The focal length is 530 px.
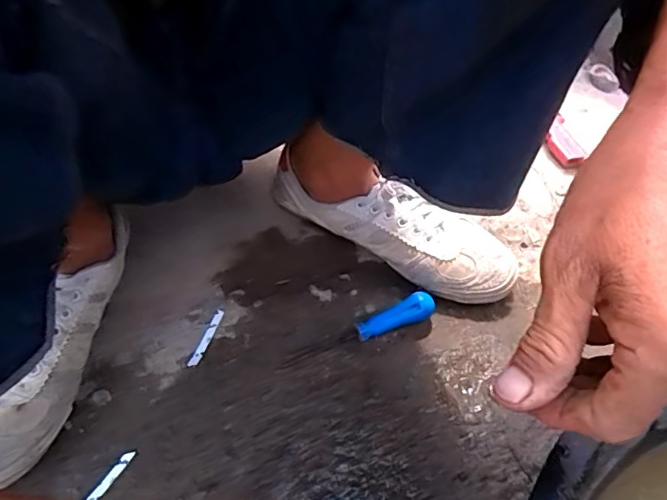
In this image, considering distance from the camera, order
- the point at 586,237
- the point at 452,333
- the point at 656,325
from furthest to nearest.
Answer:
1. the point at 452,333
2. the point at 586,237
3. the point at 656,325

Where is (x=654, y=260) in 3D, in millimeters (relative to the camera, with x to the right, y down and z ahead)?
(109, 3, 173)

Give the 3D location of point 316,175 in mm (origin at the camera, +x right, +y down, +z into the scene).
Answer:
(-15, -69, 489)

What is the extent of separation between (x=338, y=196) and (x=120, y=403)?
0.254m

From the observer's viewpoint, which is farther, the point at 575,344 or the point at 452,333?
the point at 452,333

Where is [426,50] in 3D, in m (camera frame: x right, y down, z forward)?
(0.043, -0.093, 0.244)

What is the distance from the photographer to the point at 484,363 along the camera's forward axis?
474mm

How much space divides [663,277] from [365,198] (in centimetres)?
33.5

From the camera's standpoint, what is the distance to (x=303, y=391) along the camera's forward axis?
457 mm

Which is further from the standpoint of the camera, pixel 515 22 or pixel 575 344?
pixel 515 22

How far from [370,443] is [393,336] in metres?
0.099

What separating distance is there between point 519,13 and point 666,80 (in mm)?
69

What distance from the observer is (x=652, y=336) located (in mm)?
171

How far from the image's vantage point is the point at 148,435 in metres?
0.423

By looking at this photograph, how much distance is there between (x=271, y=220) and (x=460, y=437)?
289 millimetres

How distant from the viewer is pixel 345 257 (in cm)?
54.9

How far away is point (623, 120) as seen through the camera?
0.196 metres

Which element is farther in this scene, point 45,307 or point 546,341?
point 45,307

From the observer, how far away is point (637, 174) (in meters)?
0.184

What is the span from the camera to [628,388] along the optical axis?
0.599 feet

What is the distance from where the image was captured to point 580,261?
0.194 metres

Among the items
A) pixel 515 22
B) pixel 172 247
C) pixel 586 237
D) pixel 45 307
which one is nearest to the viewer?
pixel 586 237
